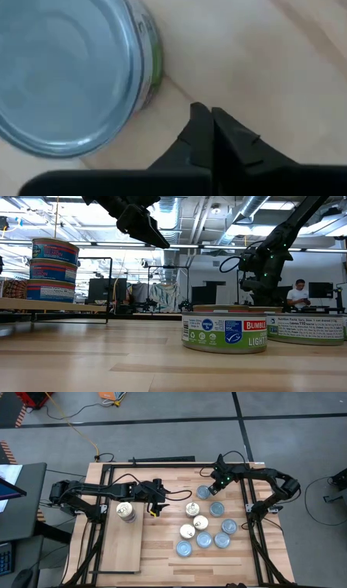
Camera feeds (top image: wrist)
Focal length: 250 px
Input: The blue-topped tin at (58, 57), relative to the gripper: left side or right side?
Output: Left.
